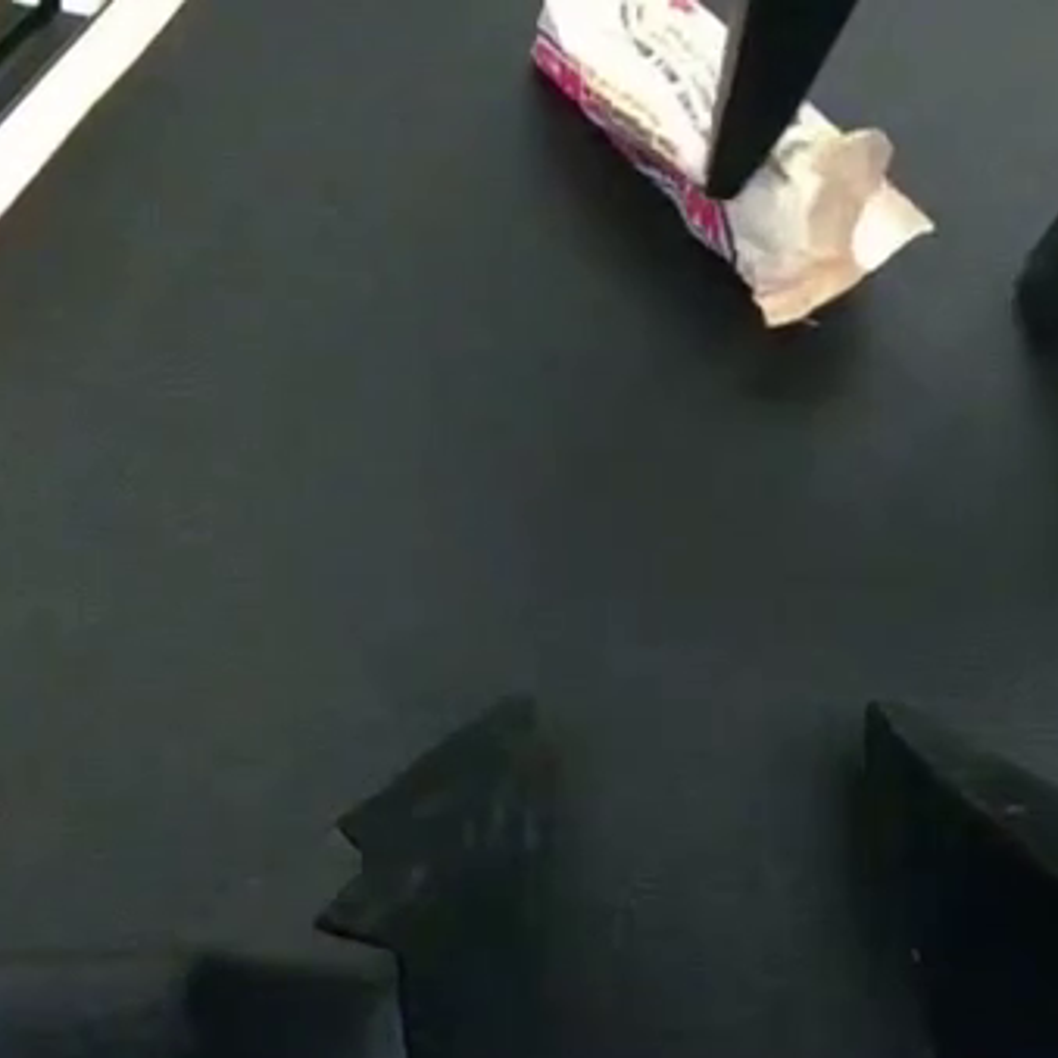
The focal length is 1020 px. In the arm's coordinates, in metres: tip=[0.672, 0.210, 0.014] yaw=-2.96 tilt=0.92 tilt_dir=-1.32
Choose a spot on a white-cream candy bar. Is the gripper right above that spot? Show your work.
White-cream candy bar: pixel (816, 223)
Going straight down, the gripper lands at: (717, 741)
Gap right in the picture ≈ 0.015 m
Gap up in the picture ≈ 0.062 m
Picture right, in the arm's axes = (cos(yaw), sin(yaw)) = (cos(-2.96), sin(-2.96)) = (-0.984, -0.181)
Picture up, in the arm's axes = (-sin(yaw), cos(yaw)) = (0.181, -0.984)
Move = gap right × picture right + gap up × picture up = 0.015 × (-0.984, -0.181) + 0.062 × (0.181, -0.984) = (-0.004, -0.064) m
New position = tip + move = (0.672, 0.210) + (-0.004, -0.064) = (0.668, 0.146) m
Distance to move = √((-0.004)² + (-0.064)²) = 0.064 m
Lined up (within 0.02 m)? 0.064 ≥ 0.02, so no
